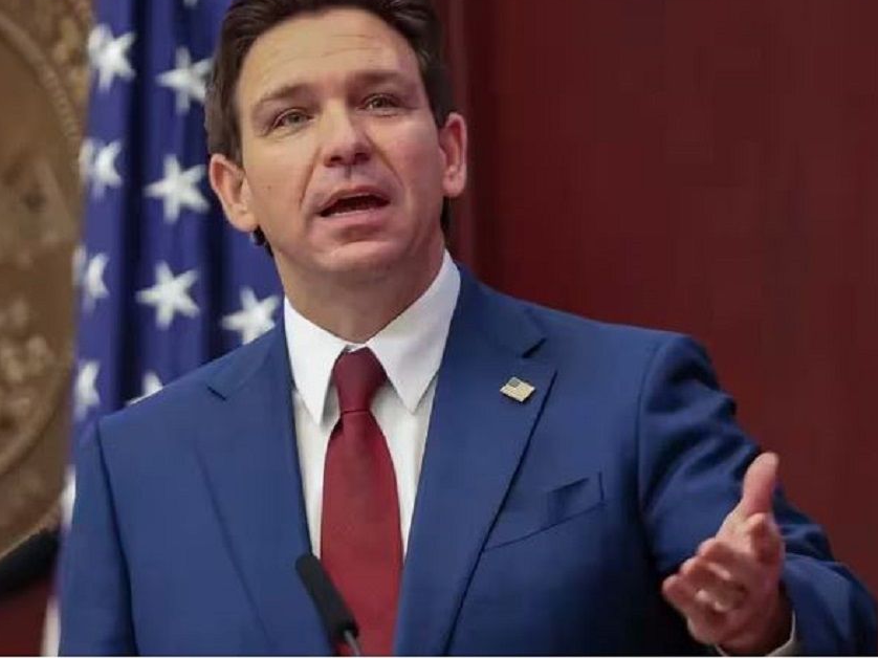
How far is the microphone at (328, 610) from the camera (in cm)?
368.4
